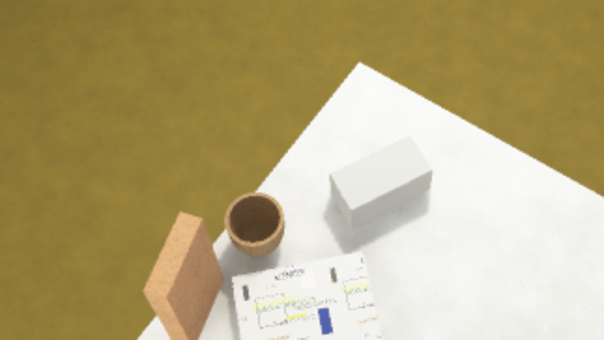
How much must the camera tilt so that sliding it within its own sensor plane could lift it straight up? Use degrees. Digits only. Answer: 62
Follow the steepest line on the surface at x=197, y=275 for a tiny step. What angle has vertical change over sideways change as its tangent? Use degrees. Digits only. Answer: 90
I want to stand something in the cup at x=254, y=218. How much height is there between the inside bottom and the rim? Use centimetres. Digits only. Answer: 5.8
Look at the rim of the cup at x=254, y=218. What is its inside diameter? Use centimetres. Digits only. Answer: 6.1
